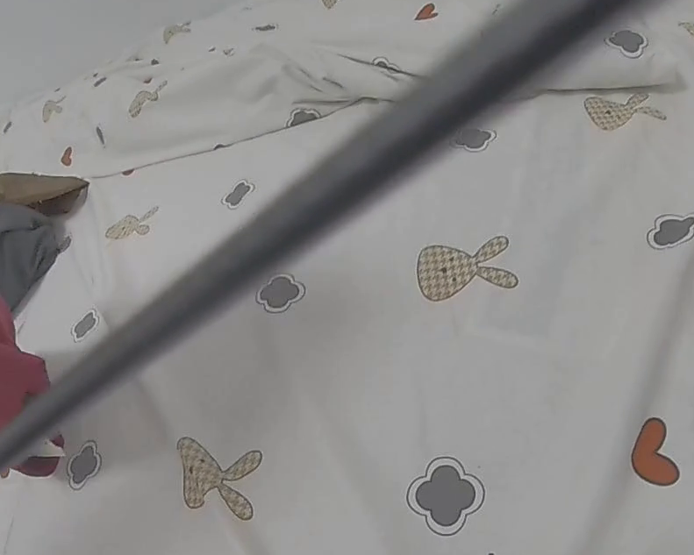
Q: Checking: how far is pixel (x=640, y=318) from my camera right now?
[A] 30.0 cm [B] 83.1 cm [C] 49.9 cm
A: A
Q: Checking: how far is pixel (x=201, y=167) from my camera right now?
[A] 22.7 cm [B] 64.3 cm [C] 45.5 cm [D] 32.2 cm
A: B
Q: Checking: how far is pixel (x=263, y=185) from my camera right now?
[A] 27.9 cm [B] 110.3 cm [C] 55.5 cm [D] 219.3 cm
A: C
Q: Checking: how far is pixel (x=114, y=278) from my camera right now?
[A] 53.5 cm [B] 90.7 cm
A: A
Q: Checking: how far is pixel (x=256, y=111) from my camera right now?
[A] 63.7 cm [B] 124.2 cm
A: A
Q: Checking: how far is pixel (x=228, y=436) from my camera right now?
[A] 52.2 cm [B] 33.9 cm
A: B
